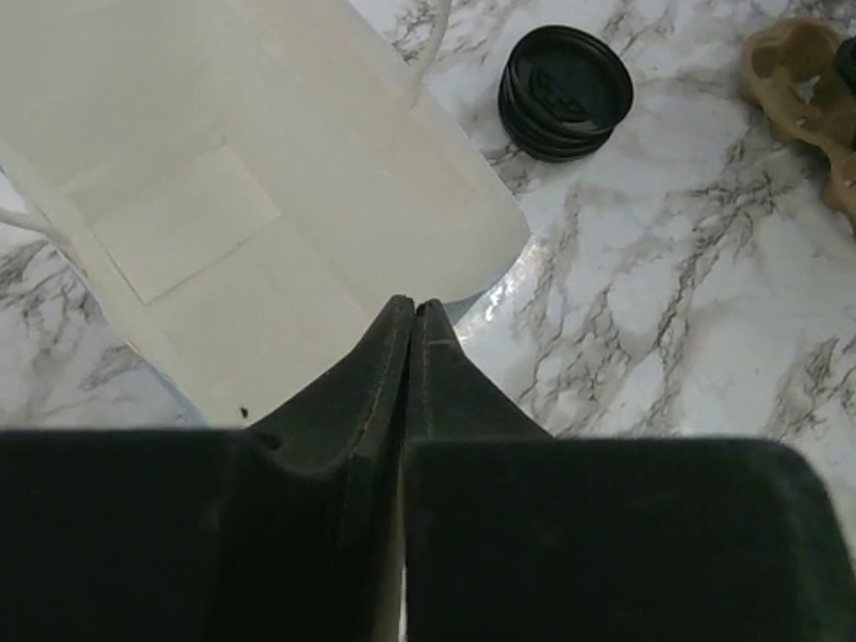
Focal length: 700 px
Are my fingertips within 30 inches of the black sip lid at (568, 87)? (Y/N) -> Y
